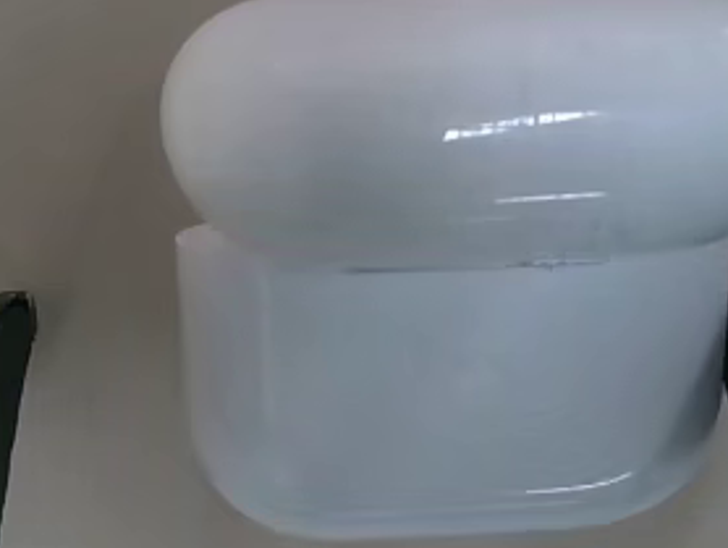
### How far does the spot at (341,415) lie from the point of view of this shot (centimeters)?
~8.6cm

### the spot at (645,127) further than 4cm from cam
yes

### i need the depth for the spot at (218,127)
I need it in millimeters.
~71mm

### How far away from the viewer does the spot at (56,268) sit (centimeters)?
~9.8cm

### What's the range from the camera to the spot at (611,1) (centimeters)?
~7.6cm

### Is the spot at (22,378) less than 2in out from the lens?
no

